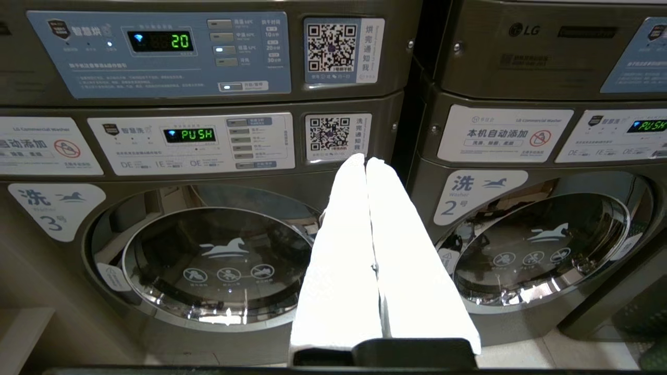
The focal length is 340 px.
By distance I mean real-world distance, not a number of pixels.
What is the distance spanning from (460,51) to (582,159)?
1.047 ft

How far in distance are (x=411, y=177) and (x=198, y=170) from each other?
14.95 inches

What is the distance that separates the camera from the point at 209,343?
3.191 feet

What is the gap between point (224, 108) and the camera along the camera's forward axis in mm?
469

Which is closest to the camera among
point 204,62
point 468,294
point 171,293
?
point 204,62

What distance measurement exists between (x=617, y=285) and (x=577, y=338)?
348mm

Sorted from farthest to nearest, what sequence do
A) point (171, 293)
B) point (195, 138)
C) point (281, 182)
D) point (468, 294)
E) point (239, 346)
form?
point (239, 346) → point (468, 294) → point (171, 293) → point (281, 182) → point (195, 138)

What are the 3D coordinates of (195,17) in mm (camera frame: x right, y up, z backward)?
(-157, 196, -383)

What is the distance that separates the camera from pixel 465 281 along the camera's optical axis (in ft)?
2.884

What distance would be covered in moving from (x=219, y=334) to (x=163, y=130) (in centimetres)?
65.9

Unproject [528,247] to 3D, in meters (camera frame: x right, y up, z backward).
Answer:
(0.458, -0.131, -0.805)

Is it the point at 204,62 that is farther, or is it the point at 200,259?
the point at 200,259

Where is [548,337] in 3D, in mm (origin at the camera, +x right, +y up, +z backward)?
(785, -533, -1245)

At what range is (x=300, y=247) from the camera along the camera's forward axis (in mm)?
731

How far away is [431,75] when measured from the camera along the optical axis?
53.2 centimetres

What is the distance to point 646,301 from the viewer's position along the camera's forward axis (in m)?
1.040

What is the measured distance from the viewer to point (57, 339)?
2.982 ft

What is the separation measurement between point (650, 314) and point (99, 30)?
1.569m

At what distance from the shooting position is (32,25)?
0.371 m

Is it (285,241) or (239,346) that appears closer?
(285,241)

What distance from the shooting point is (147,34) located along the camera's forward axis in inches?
15.30

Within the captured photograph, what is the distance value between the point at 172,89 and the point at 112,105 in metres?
0.087

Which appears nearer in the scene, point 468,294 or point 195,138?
point 195,138
